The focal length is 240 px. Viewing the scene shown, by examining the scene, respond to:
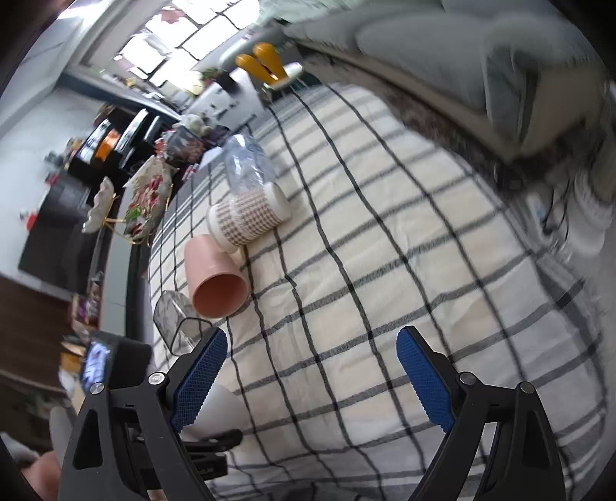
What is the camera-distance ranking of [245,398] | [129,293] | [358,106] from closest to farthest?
[245,398]
[358,106]
[129,293]

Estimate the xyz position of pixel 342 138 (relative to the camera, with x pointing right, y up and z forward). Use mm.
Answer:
(43, 179, 300)

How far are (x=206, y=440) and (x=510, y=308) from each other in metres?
0.29

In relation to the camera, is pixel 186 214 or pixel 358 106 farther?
pixel 186 214

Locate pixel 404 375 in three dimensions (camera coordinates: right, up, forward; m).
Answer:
(0.081, -0.097, 0.180)

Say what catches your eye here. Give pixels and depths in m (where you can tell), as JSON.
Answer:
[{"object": "pink cup", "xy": [216, 281]}, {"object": "glass", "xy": [173, 320]}, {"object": "patterned cup", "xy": [246, 219], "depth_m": 0.267}]

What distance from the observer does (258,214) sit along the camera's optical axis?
10.46 inches

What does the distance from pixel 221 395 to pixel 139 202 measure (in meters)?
0.80

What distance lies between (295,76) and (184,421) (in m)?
1.43

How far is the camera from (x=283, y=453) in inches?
7.95

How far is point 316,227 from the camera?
27.4cm

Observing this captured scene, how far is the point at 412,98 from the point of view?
0.86 metres

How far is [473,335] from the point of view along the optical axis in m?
0.16

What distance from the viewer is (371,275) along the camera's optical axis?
225 mm

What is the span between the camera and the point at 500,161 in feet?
1.92

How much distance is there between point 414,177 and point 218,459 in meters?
0.33

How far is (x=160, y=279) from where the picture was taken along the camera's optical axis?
0.43 meters

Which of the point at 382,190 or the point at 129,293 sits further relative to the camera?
the point at 129,293
